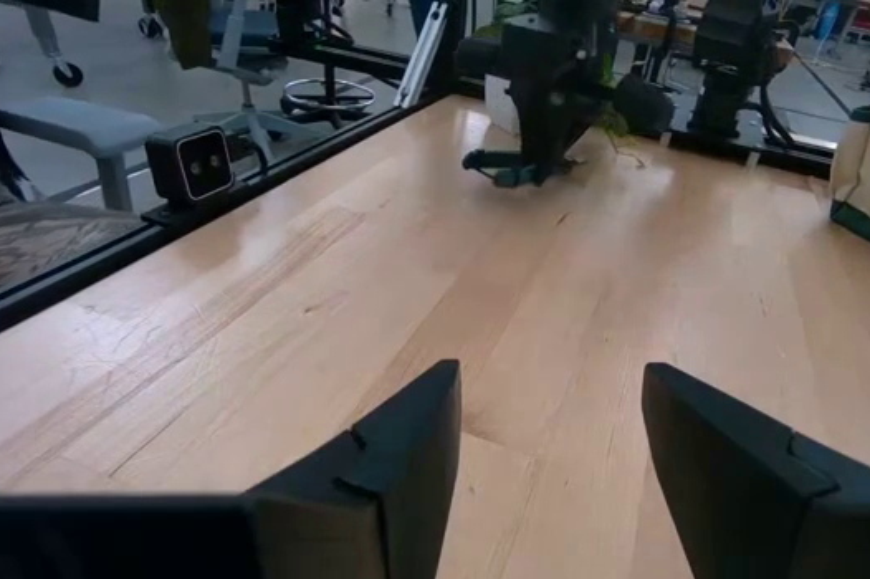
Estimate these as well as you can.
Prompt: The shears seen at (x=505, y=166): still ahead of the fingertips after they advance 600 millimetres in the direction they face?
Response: No

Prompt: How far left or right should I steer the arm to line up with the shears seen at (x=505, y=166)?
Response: 16 millimetres to the left

